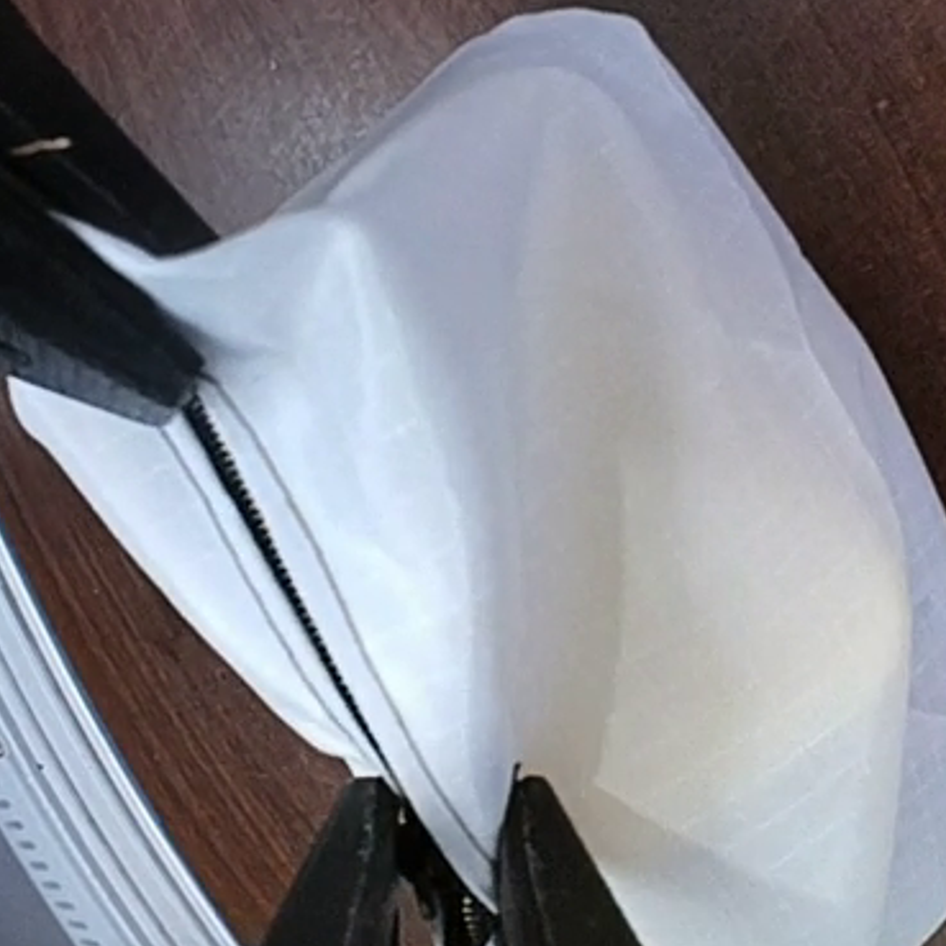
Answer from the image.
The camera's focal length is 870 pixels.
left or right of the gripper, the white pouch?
Right.

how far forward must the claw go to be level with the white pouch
About 2.0 centimetres.

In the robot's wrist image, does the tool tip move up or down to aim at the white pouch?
Up in the wrist-cam view.

